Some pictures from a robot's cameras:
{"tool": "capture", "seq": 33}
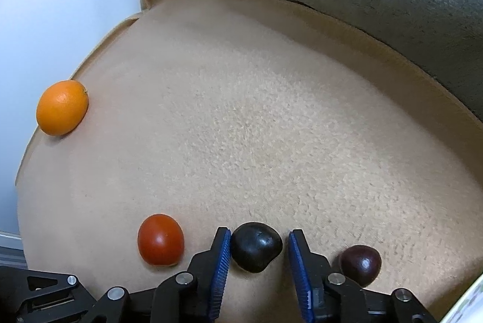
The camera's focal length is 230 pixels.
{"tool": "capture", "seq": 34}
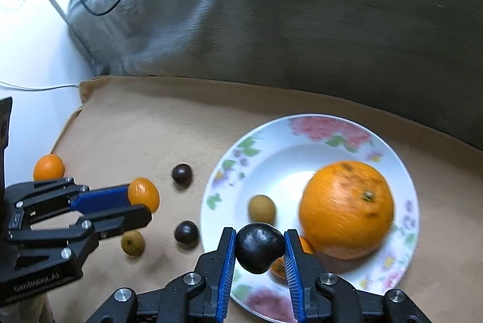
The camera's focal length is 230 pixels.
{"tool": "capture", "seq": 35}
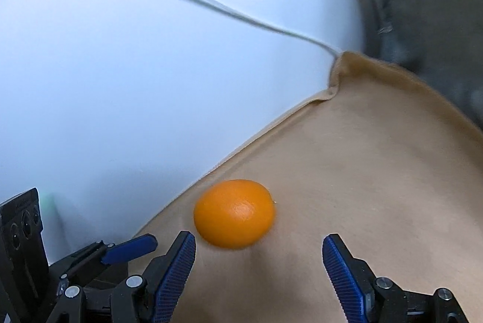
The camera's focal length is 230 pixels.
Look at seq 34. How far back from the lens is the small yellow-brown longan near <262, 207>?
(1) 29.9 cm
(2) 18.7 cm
(2)
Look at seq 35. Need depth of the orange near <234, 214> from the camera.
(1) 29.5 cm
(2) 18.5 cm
(2)
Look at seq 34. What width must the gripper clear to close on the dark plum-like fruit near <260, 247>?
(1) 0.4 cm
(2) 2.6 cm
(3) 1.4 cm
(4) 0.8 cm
(2)
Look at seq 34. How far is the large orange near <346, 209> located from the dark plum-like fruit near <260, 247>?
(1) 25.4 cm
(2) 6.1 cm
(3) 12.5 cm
(2)
